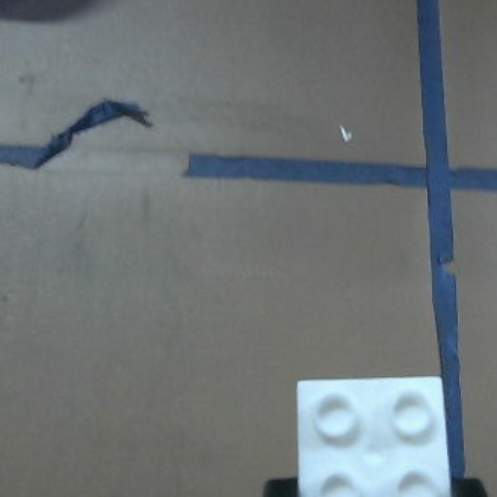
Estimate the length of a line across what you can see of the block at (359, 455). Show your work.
Physical size ≈ 3.0 cm
Endpoints: (300, 458), (446, 453)
Apparent size = √((446 − 300)² + (458 − 453)²) = 146 px
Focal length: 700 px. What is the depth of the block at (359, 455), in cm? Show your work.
Distance from the camera = focal length × physical size / apparent size = 700 × 3.0 / 146 = 14.4 cm
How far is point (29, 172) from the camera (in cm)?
27.9
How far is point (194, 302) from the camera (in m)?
0.272
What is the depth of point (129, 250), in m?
0.275
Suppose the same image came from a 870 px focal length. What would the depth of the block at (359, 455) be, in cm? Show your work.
Distance from the camera = focal length × physical size / apparent size = 870 × 3.0 / 146 = 17.9 cm
